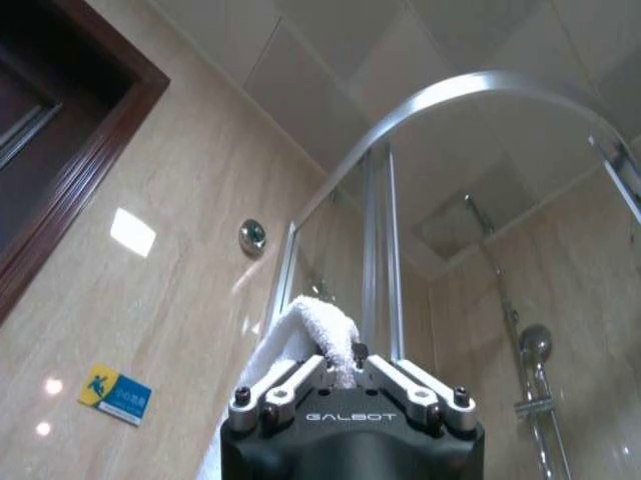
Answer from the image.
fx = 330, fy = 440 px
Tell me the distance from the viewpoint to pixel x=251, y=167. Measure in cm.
About 124.0 centimetres from the camera.
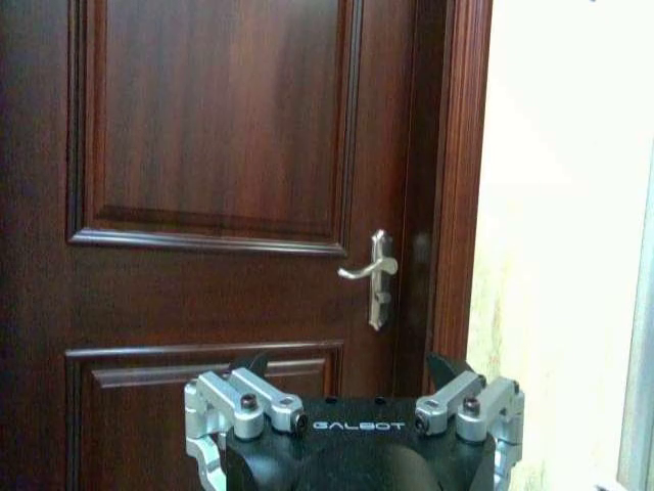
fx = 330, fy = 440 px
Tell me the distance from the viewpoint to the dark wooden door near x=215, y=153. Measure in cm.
About 56.1 centimetres from the camera.
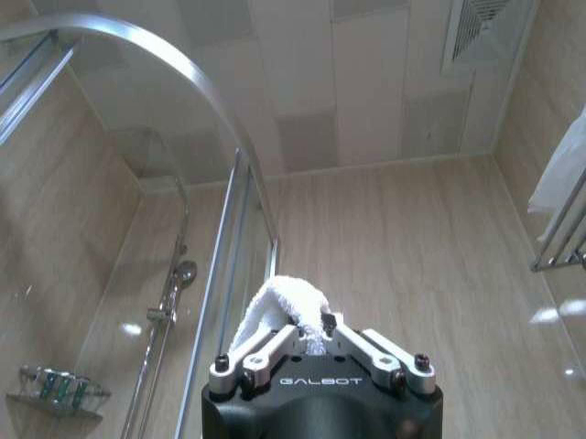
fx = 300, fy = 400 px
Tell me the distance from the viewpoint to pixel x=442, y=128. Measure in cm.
About 145.2 centimetres from the camera.
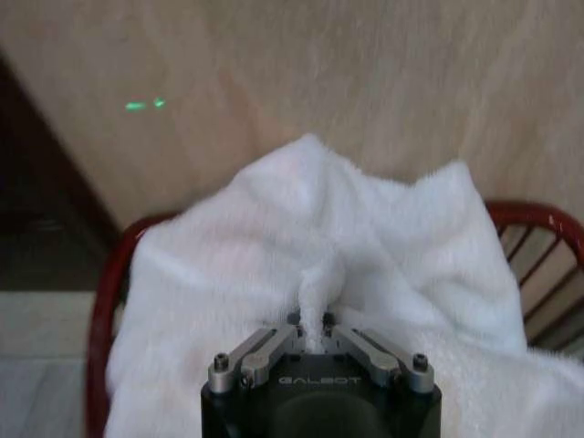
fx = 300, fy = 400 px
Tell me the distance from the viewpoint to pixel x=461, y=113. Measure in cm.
About 22.1 centimetres from the camera.
